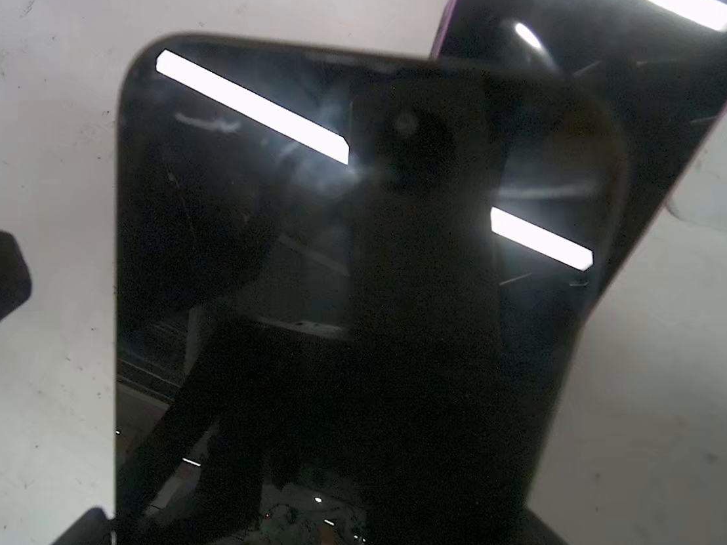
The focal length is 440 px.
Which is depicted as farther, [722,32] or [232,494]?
[722,32]

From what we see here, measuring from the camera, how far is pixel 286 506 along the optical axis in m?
0.075

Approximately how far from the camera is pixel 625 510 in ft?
0.560

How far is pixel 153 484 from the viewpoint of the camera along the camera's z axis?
3.04 inches

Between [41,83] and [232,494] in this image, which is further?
[41,83]

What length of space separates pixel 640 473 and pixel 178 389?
17.4 centimetres

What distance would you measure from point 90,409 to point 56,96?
0.514 ft

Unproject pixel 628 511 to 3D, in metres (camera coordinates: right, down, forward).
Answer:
(0.093, 0.080, 0.171)

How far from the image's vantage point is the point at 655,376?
0.187 meters

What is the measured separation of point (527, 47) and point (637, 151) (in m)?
0.039

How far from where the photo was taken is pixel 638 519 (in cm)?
17.0

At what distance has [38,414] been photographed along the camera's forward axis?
6.68 inches

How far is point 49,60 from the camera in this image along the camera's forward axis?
8.85 inches

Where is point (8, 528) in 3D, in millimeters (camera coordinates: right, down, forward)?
(-141, 95, 156)

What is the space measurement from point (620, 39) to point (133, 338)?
0.128m

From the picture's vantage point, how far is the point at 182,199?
0.065 meters

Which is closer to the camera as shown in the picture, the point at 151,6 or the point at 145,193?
the point at 145,193
